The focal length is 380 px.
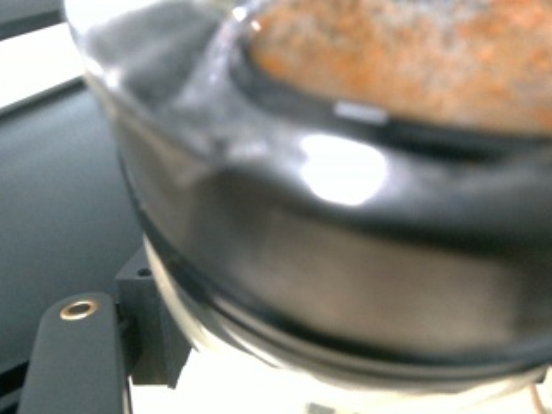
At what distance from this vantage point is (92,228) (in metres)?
0.22

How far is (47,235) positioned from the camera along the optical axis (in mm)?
212

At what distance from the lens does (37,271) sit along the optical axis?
0.20 m

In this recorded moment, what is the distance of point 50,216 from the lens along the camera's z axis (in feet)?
0.72

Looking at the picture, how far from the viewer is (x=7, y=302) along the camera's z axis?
18.8cm

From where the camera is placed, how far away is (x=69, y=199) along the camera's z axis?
0.749 ft

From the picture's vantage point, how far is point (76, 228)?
0.22m

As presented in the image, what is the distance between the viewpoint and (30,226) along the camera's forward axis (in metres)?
0.21

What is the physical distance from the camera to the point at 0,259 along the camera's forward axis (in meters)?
0.20
